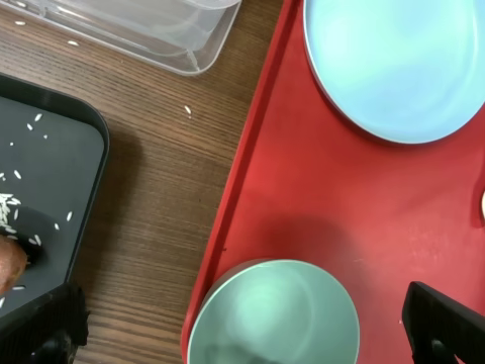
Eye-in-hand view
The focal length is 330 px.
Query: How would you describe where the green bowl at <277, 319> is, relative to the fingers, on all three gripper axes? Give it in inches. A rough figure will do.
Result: Roughly 1 inch right, 5 inches down and 5 inches forward.
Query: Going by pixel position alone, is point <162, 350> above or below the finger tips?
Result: In the image, point <162, 350> is below the finger tips.
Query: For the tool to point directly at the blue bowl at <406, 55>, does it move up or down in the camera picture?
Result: I'd say up.
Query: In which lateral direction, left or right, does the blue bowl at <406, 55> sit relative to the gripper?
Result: Right, judging by the image.
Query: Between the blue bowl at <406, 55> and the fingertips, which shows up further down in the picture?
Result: In the picture, the fingertips appear further down.
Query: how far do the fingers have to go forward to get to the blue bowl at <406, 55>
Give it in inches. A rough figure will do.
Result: Roughly 9 inches.
